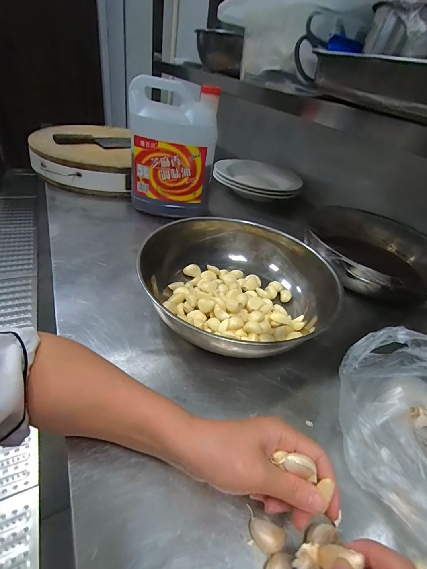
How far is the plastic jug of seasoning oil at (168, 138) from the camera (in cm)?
66.9
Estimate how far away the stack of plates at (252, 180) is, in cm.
95.4
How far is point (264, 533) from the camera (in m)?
0.25
